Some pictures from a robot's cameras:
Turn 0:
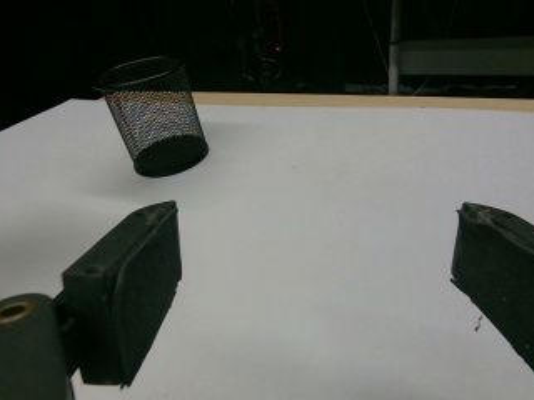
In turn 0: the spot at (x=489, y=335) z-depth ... 0.179 meters.
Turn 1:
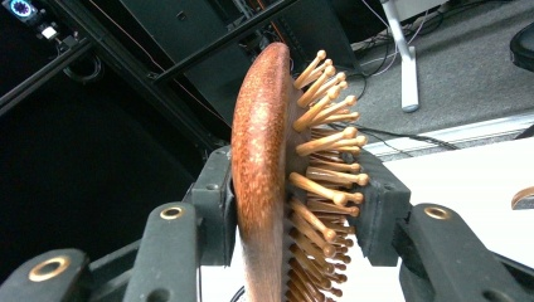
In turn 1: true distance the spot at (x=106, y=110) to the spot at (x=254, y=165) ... 1.362 meters.
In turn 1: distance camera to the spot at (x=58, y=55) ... 1.052 meters.
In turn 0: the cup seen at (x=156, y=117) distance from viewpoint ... 0.343 meters.
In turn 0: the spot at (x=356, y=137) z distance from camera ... 0.373 meters.
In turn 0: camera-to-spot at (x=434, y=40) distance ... 1.467 meters.
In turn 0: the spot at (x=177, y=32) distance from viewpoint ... 1.535 meters.
